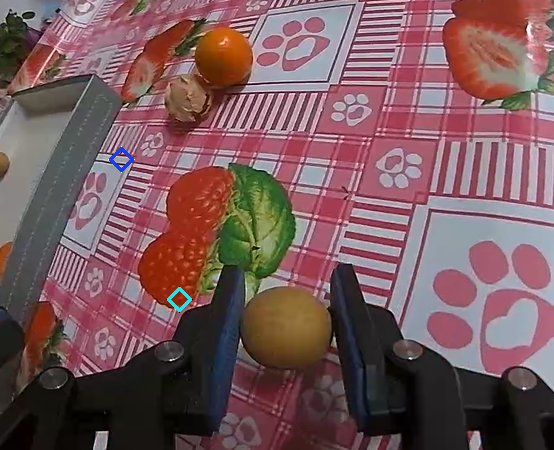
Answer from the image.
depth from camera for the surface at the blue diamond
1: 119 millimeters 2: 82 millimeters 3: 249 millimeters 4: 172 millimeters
3

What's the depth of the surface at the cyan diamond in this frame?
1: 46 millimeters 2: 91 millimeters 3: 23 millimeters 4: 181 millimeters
4

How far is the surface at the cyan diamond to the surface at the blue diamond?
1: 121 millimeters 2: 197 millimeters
1

